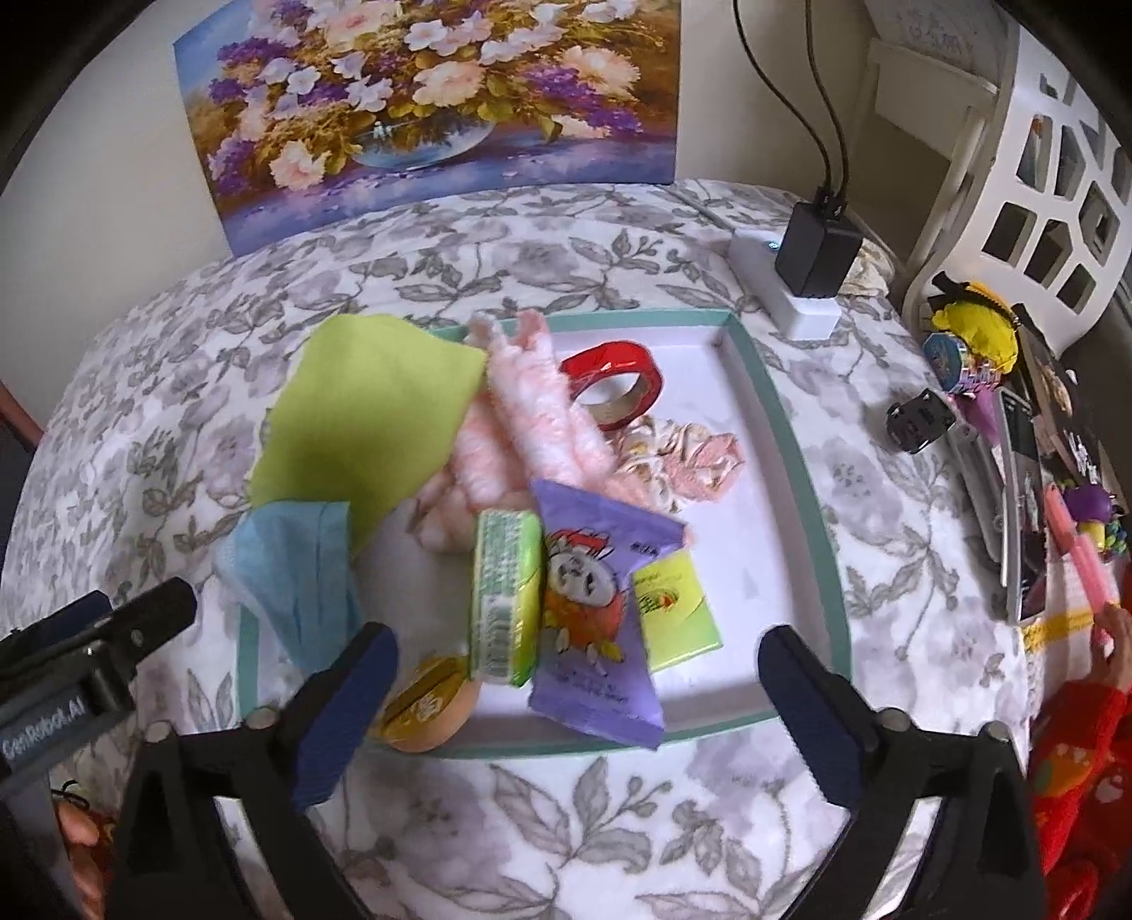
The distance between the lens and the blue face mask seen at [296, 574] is 6.0in.
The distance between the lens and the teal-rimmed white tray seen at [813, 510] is 7.6in.
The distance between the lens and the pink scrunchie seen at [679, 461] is 8.0in.
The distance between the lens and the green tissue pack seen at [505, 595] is 5.9in.
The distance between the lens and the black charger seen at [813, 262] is 9.1in.
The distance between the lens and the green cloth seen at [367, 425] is 6.7in.
